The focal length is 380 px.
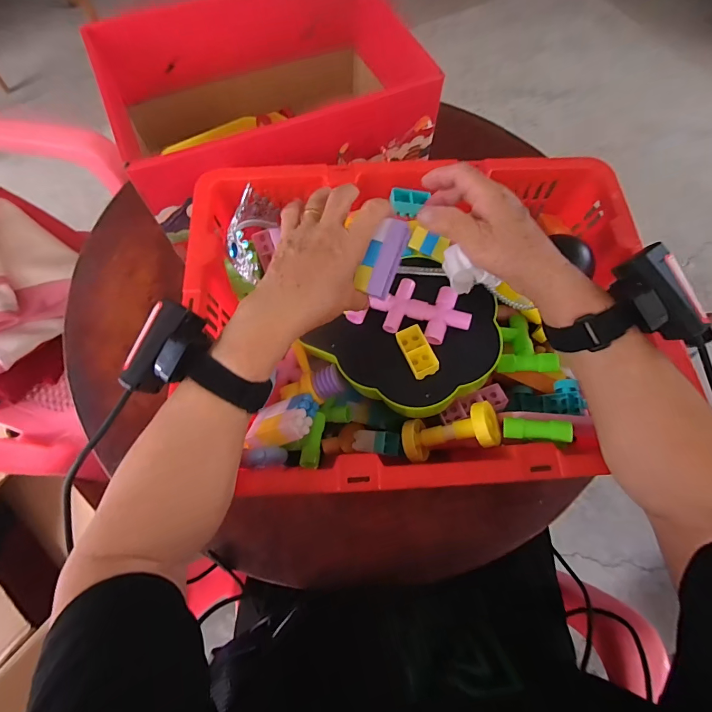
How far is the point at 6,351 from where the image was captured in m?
0.543

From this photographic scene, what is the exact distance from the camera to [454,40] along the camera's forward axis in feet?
4.893

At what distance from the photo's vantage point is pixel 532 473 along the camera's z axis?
0.321 metres

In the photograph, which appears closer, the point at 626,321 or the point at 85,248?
the point at 626,321

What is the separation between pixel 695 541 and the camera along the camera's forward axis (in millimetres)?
260

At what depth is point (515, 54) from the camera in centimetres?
141.5

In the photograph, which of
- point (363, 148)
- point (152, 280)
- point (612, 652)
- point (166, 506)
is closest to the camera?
point (166, 506)

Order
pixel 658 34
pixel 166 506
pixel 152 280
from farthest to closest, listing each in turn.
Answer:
1. pixel 658 34
2. pixel 152 280
3. pixel 166 506

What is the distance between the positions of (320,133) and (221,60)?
26.1 cm

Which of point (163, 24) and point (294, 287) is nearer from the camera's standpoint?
point (294, 287)

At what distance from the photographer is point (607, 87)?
1319 mm

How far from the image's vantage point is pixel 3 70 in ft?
4.287

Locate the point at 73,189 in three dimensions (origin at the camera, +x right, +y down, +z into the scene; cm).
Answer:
(-91.1, -53.7, 123.8)

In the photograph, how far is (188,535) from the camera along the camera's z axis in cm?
26.0

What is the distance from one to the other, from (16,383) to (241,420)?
62.9 centimetres

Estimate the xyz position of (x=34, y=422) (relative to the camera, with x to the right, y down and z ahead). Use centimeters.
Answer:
(-52.5, 10.8, 62.6)

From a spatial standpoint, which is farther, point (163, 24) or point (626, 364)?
point (163, 24)

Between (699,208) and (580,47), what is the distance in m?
0.695

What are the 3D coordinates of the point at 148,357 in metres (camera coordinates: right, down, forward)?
(-0.147, 0.001, 0.273)

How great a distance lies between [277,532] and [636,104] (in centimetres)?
170.6

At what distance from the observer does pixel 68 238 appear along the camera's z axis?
0.644 m

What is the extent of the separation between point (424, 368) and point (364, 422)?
0.128m

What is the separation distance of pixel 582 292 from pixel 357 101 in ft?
1.120
